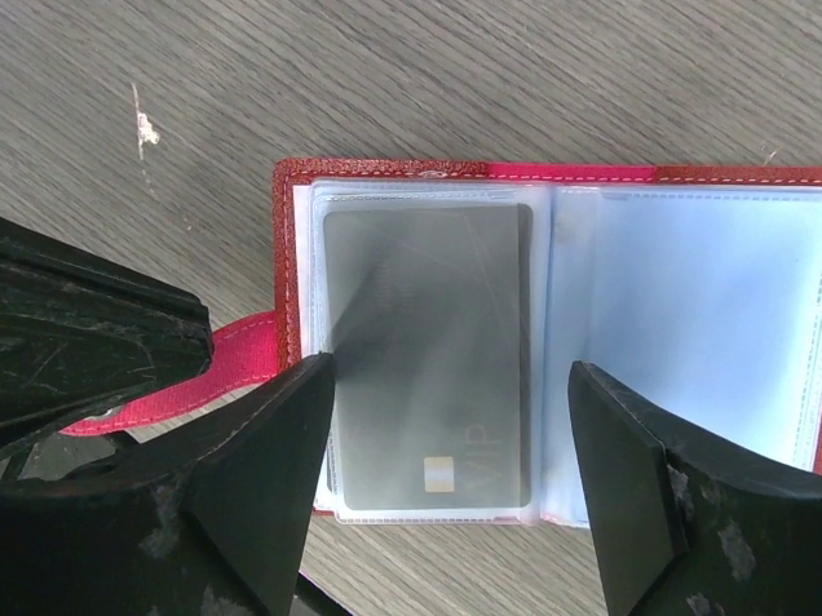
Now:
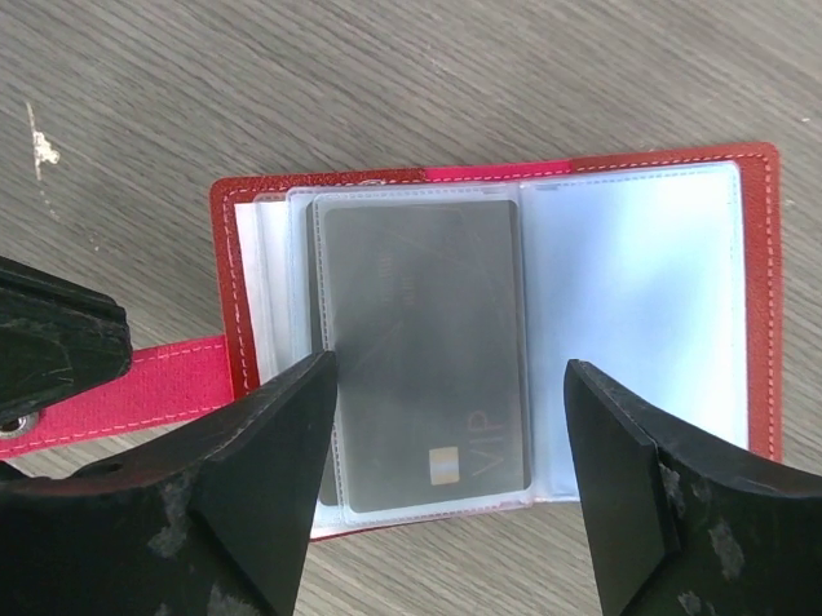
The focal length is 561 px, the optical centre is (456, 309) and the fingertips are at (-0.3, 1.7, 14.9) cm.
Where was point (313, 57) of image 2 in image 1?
[401, 40]
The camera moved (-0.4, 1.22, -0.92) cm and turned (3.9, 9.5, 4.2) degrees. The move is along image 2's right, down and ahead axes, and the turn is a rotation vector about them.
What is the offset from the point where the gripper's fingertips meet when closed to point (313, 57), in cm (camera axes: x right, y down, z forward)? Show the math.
Same point in image 1: (401, 40)
Lens distortion: small
Without the rotation = (401, 40) rotated by (-3.9, -9.5, -4.2) degrees = (289, 86)
Disparity in y = 86 - 57 = 29 px
Pixels from centre = 86 - 309 = -223 px
Depth = (focal length * move down - pixels from centre * move ahead) / disparity = (561 * 1.22 - (-223) * (-0.92)) / 29 = (684.42 - 205.16) / 29 = 479.26 / 29 = 16.5 cm
Right of the camera = (x - centre x) * depth / focal length = (313 - 456) * 16.5 / 561 = -4.2 cm
Down from the camera = (y - centre y) * depth / focal length = (57 - 309) * 16.5 / 561 = -7.4 cm
From the fingertips = (right, down, depth) - fingertips = (-4.2, -7.4, 16.5) - (-0.3, 1.7, 14.9) = (-3.9, -9.1, 1.6) cm
Between the fingers? no
